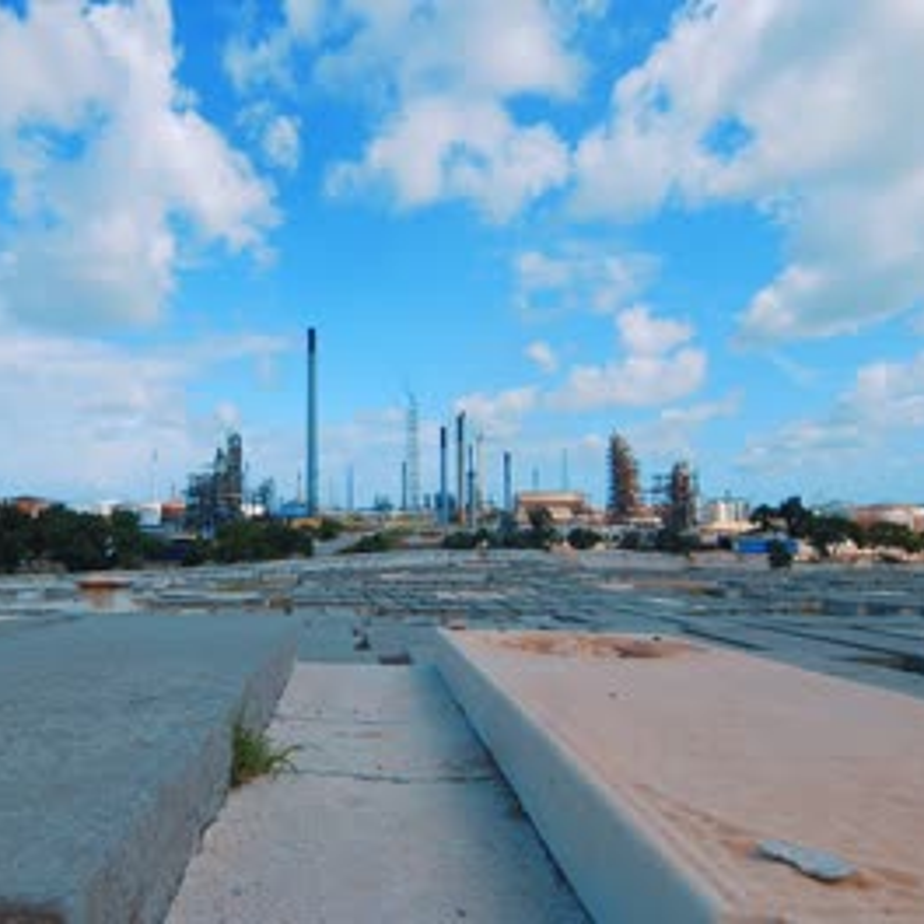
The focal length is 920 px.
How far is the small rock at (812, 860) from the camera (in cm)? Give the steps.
Edge pixels: (756, 849), (855, 874)
True span ≈ 18.3 cm
Apparent span = sqrt((855 - 756)^2 + (874 - 849)^2) = 102 px
Distance from the camera = focal length * true span / apparent span = 920 * 18.3 / 102 = 165.1 cm
